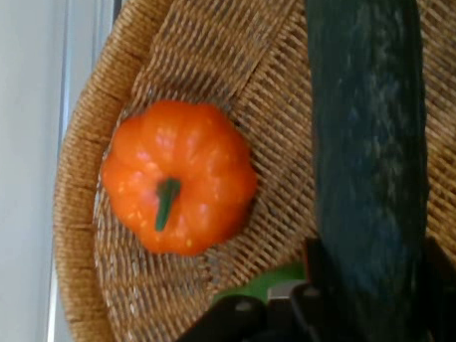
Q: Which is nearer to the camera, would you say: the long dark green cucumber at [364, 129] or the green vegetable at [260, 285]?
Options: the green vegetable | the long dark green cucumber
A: the long dark green cucumber
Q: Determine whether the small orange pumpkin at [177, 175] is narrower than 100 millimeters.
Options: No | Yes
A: Yes
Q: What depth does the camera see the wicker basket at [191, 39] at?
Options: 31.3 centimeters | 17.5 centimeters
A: 31.3 centimeters
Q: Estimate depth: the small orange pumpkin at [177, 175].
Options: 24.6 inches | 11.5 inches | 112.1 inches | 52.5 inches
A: 11.5 inches
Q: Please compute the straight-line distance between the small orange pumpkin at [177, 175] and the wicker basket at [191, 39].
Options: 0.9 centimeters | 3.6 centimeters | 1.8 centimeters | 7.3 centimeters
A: 7.3 centimeters
